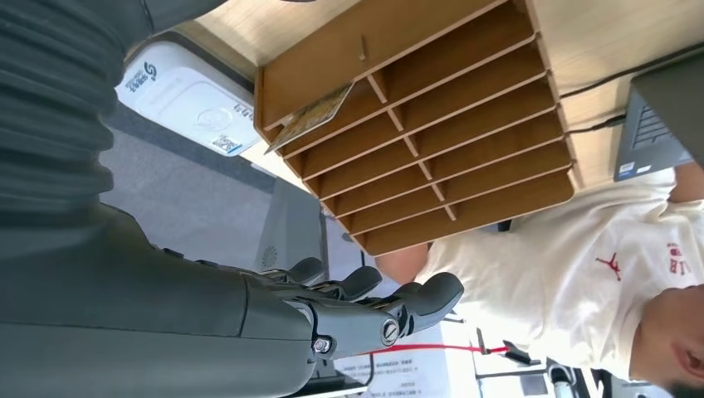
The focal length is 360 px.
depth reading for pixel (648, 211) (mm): 588
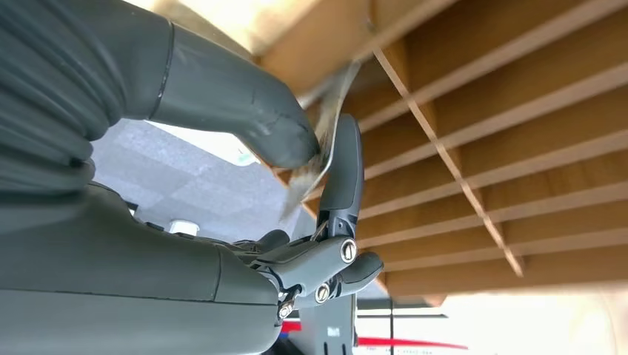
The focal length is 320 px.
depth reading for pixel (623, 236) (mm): 151
